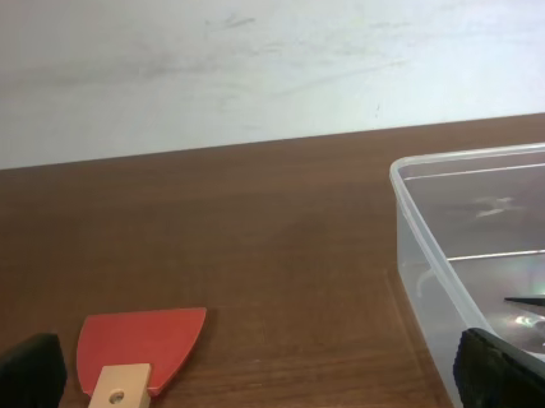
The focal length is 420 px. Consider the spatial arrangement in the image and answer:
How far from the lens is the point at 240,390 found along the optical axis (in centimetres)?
27.3

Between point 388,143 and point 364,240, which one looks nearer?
point 364,240

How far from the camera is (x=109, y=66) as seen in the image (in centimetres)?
56.0

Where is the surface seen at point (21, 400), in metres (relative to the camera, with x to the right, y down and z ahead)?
(-0.048, 0.038, 0.078)

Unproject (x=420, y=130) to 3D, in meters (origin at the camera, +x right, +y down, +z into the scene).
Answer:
(0.213, -0.106, 0.602)

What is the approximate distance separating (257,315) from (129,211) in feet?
0.79

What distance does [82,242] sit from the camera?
441 millimetres

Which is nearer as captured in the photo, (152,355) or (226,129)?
(152,355)

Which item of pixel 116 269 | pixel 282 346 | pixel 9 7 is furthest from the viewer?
pixel 9 7

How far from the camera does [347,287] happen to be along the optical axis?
346 millimetres

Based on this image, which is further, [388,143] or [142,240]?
[388,143]

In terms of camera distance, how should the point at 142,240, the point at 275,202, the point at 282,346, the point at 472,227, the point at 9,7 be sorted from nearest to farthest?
the point at 282,346
the point at 472,227
the point at 142,240
the point at 275,202
the point at 9,7

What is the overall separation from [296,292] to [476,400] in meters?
0.26

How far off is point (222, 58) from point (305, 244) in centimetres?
30.1

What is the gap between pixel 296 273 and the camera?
366 millimetres

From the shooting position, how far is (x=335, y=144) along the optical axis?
0.59m

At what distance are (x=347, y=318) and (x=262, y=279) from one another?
84 millimetres

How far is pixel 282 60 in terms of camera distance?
56.3cm

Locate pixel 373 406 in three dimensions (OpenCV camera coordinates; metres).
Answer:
(0.062, 0.125, 0.255)

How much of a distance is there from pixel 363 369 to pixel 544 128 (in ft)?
1.55

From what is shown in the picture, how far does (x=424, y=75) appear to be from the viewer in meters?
0.58

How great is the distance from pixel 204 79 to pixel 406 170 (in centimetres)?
35.6

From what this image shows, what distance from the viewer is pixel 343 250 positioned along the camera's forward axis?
15.26 inches
